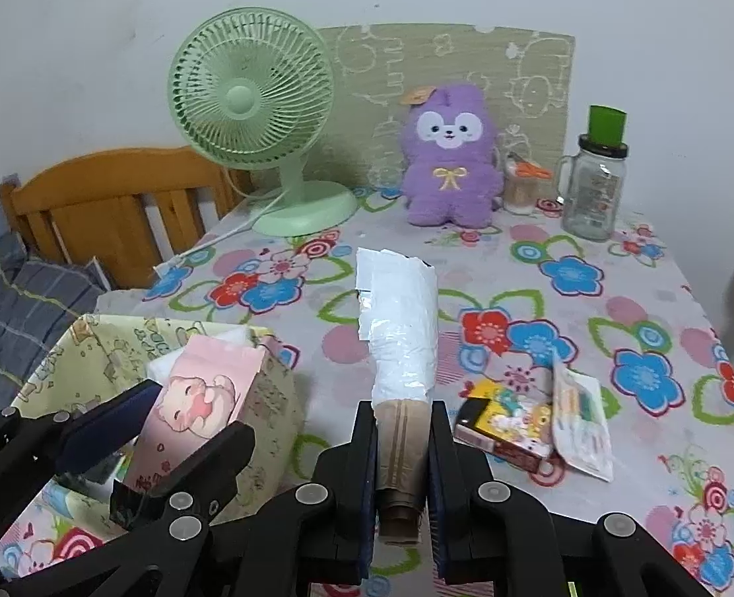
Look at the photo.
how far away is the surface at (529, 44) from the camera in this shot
49.2 cm

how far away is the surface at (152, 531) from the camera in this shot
6.2 cm

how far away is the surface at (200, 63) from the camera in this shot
40.2 cm

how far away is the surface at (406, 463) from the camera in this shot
9.3 cm

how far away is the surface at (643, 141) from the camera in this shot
52.2 cm

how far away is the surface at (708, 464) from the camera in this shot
22.3 cm

